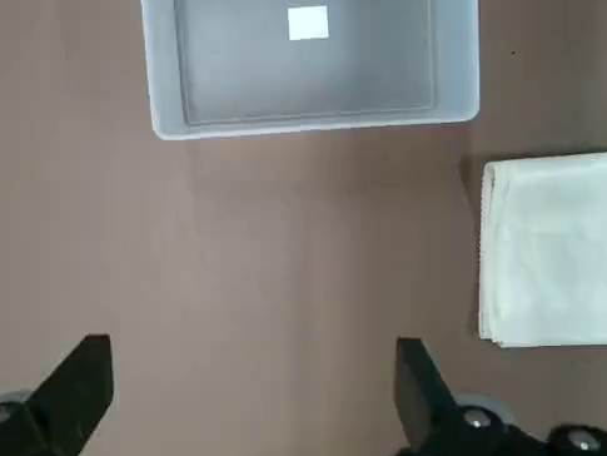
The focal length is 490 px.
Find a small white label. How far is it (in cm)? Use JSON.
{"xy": [307, 20], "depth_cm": 56.0}
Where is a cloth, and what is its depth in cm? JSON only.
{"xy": [582, 229], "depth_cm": 57.3}
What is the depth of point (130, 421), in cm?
62.4
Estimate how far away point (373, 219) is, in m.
0.589
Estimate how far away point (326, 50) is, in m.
0.564
